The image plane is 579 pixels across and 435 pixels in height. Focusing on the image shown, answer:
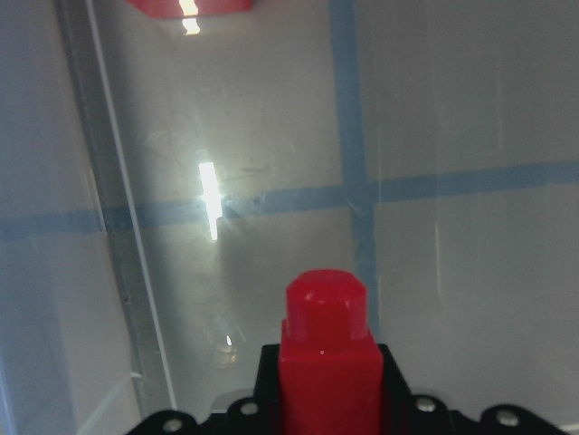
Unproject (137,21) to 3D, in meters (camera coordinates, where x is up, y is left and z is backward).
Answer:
(0.075, 0.059, -0.160)

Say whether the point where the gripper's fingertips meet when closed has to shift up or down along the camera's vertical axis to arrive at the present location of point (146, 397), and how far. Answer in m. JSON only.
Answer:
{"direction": "down", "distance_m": 0.024}

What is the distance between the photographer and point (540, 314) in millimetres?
191

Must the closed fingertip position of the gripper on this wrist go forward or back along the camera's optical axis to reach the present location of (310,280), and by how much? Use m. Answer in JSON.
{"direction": "back", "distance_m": 0.030}

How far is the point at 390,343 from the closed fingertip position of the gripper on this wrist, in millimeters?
46

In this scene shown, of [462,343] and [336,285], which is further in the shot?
[462,343]

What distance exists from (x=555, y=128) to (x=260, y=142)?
0.122m

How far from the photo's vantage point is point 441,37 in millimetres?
164

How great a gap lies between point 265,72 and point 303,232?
0.218 ft

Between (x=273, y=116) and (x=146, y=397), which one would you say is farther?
(x=146, y=397)

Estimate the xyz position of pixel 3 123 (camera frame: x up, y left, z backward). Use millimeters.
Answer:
(30, 91, -131)

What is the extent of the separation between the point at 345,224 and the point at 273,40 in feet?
0.259

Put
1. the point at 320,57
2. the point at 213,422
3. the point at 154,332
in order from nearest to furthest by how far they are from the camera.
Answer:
1. the point at 213,422
2. the point at 320,57
3. the point at 154,332

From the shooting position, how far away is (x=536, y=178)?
0.177 meters

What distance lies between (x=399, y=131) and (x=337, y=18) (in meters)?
0.050

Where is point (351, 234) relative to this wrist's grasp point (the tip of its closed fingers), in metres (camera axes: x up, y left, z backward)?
(0.051, -0.013, -0.020)

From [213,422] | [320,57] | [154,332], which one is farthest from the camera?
[154,332]

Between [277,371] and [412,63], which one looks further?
[412,63]

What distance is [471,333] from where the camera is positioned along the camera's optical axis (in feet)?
0.630

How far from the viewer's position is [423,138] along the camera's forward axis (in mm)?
172

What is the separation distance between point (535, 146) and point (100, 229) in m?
0.184

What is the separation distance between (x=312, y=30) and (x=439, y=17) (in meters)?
0.049

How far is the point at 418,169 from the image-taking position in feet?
0.575

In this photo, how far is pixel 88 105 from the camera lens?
16.6cm

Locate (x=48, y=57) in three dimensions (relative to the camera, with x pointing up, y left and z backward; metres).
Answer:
(0.060, 0.090, -0.154)

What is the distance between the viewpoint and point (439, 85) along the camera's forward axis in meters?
0.168

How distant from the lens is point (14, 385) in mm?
125
